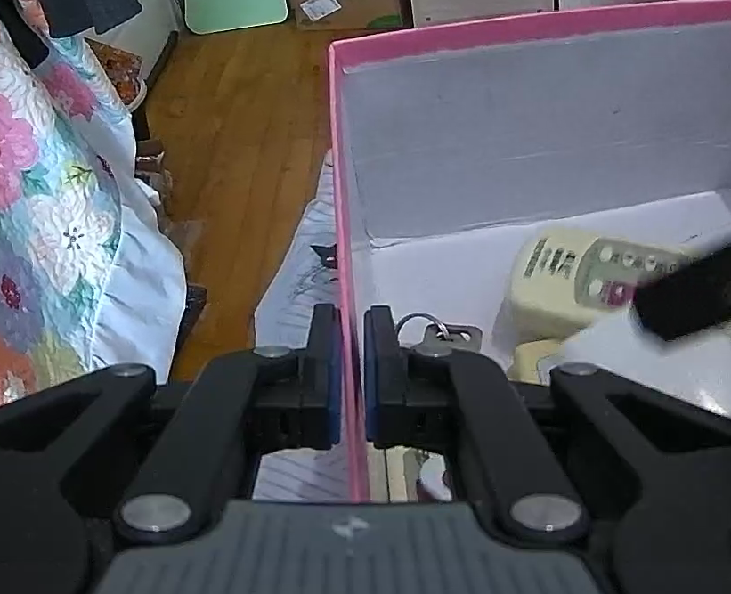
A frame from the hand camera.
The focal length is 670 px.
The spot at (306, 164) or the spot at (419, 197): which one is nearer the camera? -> The spot at (419, 197) is nearer.
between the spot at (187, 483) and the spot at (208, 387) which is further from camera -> The spot at (208, 387) sits farther back.
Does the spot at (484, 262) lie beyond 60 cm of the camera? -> no
